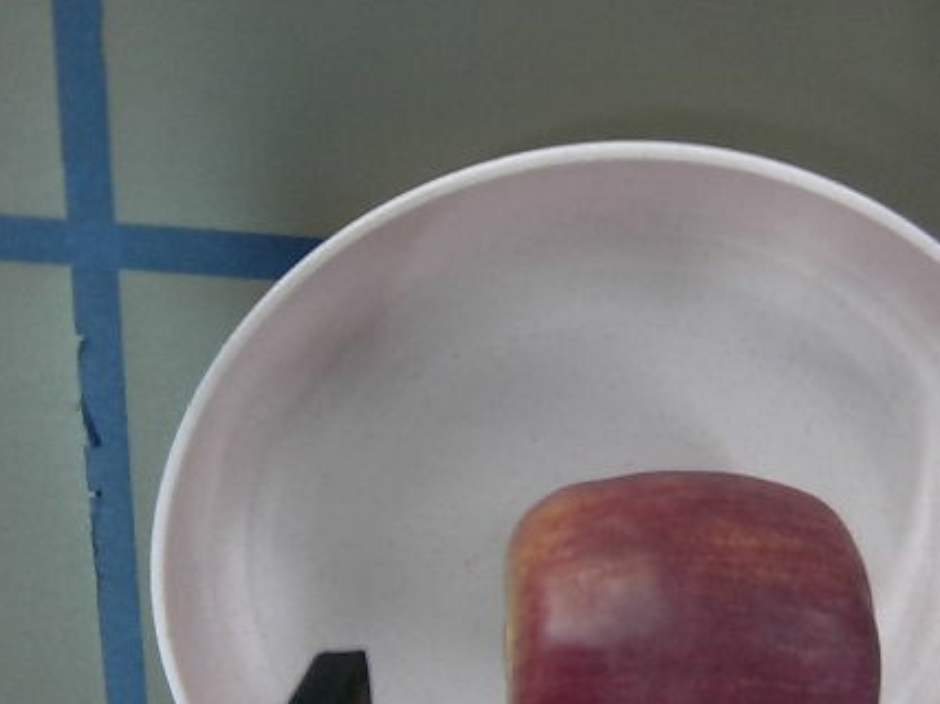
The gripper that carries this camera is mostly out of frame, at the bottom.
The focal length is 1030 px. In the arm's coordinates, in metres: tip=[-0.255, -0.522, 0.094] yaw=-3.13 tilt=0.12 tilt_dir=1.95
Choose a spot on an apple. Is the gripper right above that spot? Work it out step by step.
Apple: pixel (696, 639)
Spot straight below the gripper: (674, 657)
Error right in the picture ≈ 0.004 m
Error up in the picture ≈ 0.002 m
Picture right, in the arm's axes = (cos(yaw), sin(yaw)) = (cos(-3.13), sin(-3.13)) = (-1.000, -0.012)
Picture up, in the arm's axes = (-sin(yaw), cos(yaw)) = (0.012, -1.000)
Move = error right × picture right + error up × picture up = 0.004 × (-1.000, -0.012) + 0.002 × (0.012, -1.000) = (-0.004, -0.002) m
New position = tip + move = (-0.255, -0.522) + (-0.004, -0.002) = (-0.259, -0.524) m
Length of the move = √((-0.004)² + (-0.002)²) = 0.004 m
Lined up (within 0.02 m)? 0.004 < 0.02, so yes
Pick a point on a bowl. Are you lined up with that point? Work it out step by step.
Bowl: pixel (553, 317)
Spot straight below the gripper: (674, 657)
Error right in the picture ≈ -0.020 m
Error up in the picture ≈ 0.041 m
Picture right, in the arm's axes = (cos(yaw), sin(yaw)) = (cos(-3.13), sin(-3.13)) = (-1.000, -0.012)
Picture up, in the arm's axes = (-sin(yaw), cos(yaw)) = (0.012, -1.000)
Move = error right × picture right + error up × picture up = -0.020 × (-1.000, -0.012) + 0.041 × (0.012, -1.000) = (0.020, -0.041) m
New position = tip + move = (-0.255, -0.522) + (0.020, -0.041) = (-0.235, -0.563) m
Length of the move = √(0.020² + (-0.041)²) = 0.046 m
Lined up (within 0.02 m)? 0.046 ≥ 0.02, so no
